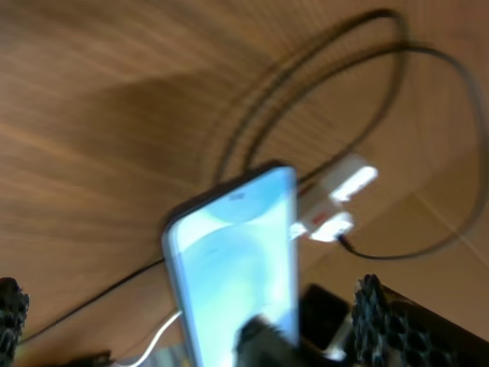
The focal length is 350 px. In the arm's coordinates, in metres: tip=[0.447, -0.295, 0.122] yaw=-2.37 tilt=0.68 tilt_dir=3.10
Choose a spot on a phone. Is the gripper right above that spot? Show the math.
Phone: at (228, 242)
Spot straight below the gripper: (61, 52)
Gap right in the picture ≈ 0.035 m
Gap up in the picture ≈ -0.054 m
Picture right, in the arm's axes = (cos(yaw), sin(yaw)) = (cos(-2.37), sin(-2.37)) = (-0.717, -0.697)
Picture up, in the arm's axes = (-sin(yaw), cos(yaw)) = (0.697, -0.717)
Move = gap right * picture right + gap up * picture up = 0.035 * (-0.717, -0.697) + (-0.054) * (0.697, -0.717) = (-0.063, 0.014) m
Goal = tip + move = (0.447, -0.295) + (-0.063, 0.014) = (0.384, -0.281) m
Distance to move = sqrt((-0.063)^2 + 0.014^2) = 0.065 m
Lined up (within 0.02 m)? 0.065 >= 0.02, so no
